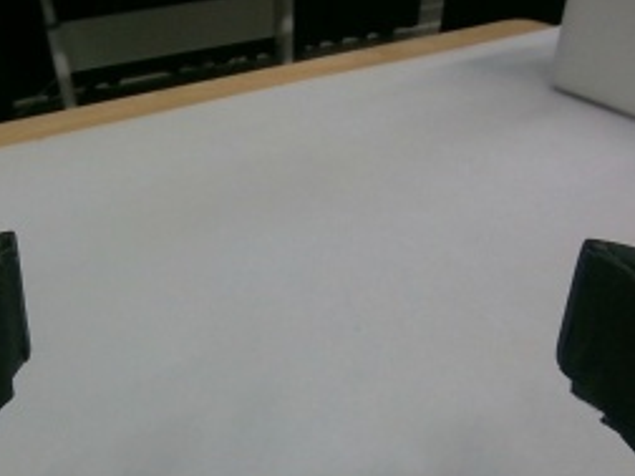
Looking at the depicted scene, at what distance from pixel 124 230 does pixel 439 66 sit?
34.3cm

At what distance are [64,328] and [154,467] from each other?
0.083 meters

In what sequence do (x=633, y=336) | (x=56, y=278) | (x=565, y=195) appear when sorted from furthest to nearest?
(x=565, y=195), (x=56, y=278), (x=633, y=336)

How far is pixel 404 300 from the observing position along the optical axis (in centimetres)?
25.4

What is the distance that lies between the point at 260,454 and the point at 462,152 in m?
0.255

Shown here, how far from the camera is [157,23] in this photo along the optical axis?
5.468ft

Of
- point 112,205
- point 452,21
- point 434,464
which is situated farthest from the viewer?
point 452,21

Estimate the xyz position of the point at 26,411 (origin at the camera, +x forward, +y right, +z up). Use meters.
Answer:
(0.192, -0.109, -0.065)

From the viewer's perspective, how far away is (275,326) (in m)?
0.237

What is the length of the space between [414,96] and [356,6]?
2317 millimetres

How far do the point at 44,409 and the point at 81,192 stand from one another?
0.526 feet

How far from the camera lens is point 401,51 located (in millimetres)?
594

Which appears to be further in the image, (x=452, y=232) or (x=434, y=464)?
(x=452, y=232)

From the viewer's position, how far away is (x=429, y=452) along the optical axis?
19.2cm

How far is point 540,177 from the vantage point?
1.147ft

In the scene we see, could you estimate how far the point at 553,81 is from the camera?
0.465m

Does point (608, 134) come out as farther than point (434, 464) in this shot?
Yes

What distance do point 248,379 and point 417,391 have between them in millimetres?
64

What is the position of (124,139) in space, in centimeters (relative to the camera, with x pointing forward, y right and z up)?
(37.9, -13.9, 7.1)

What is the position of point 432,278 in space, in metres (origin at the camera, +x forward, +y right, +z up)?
(0.267, 0.053, -0.019)

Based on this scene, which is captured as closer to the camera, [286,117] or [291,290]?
[291,290]

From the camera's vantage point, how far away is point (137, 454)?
0.598ft

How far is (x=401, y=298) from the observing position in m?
0.255
